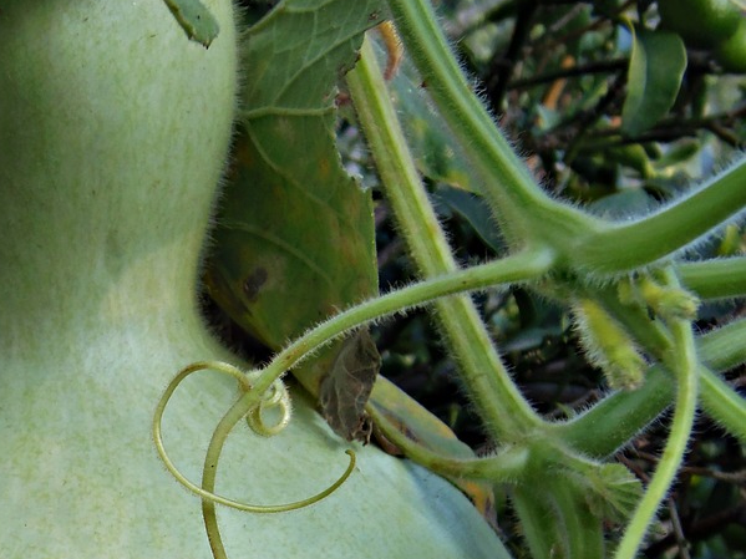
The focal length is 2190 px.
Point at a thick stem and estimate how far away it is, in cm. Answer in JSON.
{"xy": [436, 255], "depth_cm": 54.7}
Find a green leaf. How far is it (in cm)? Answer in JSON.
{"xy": [297, 166], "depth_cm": 55.0}
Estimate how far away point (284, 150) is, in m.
0.551
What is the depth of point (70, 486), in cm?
51.0
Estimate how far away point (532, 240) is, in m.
0.461
